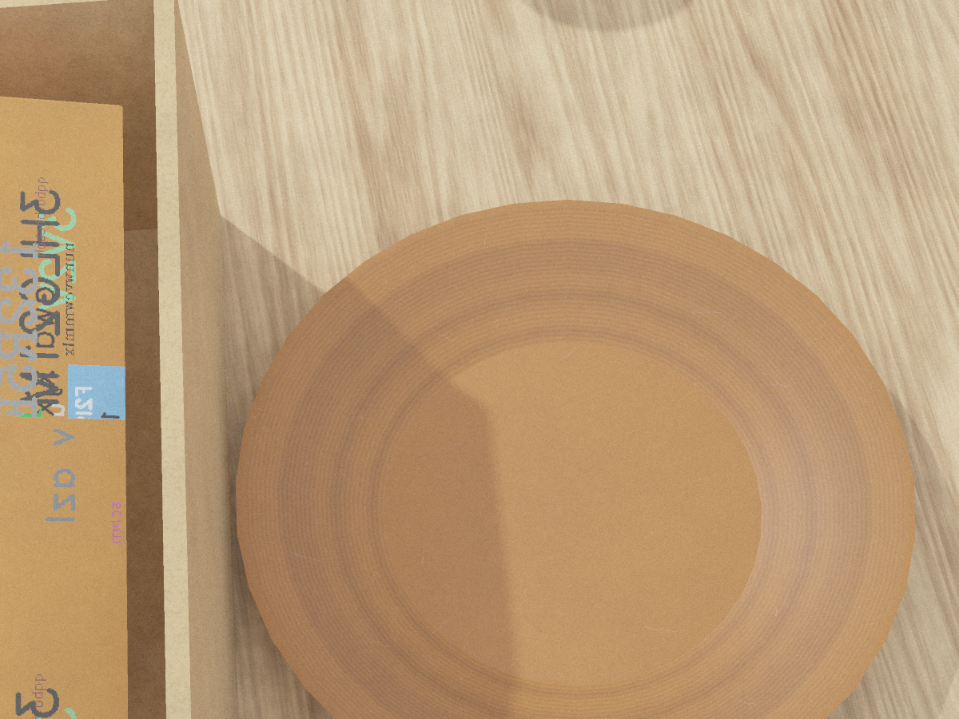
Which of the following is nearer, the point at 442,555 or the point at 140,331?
the point at 442,555

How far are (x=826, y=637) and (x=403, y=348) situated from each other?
160 millimetres

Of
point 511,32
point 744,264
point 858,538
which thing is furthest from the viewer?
point 511,32

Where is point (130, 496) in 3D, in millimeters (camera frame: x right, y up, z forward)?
(-107, -42, 619)

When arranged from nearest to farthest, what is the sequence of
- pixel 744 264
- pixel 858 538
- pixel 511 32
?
1. pixel 858 538
2. pixel 744 264
3. pixel 511 32

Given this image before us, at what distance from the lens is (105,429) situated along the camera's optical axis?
20.17 inches

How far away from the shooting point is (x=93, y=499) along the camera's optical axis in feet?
1.658

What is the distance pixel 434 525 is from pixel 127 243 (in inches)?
5.72

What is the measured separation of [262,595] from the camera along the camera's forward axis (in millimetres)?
584

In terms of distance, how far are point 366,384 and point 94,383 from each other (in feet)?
0.429

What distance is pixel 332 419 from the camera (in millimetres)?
622

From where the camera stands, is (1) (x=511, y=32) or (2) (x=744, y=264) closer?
(2) (x=744, y=264)

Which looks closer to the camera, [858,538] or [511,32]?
[858,538]

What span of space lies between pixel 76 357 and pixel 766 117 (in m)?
0.282

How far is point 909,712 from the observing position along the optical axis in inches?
23.17

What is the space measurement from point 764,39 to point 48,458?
324 mm

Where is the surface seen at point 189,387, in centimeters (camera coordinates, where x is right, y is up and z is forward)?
(-7.5, -0.7, 51.9)

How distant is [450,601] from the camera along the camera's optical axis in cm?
60.1

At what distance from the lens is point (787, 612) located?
1.947ft

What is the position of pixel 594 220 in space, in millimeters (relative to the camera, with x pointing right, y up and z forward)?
(37, 45, 650)

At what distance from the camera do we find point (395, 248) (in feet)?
2.109

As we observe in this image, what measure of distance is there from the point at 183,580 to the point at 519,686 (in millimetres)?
142

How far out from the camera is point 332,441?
2.032ft
